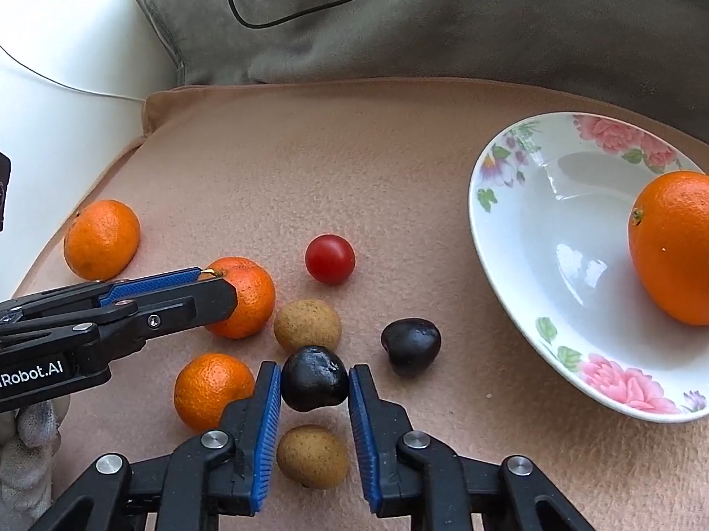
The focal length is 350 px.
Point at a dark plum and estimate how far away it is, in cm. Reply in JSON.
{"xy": [314, 385], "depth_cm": 11.5}
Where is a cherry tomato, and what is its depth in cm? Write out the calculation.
Position in the image: (329, 259)
Endpoints: (305, 251), (354, 267)
Size in the image = sqrt((354 - 305)^2 + (267 - 251)^2) = 52 px
Physical size ≈ 2.5 cm
Distance = focal length * physical size / size in the image = 350 * 2.5 / 52 = 16.8 cm
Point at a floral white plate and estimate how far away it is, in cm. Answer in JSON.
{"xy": [551, 246], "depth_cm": 13.6}
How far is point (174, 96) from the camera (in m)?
0.374
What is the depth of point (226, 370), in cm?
13.4
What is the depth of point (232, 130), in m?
0.319
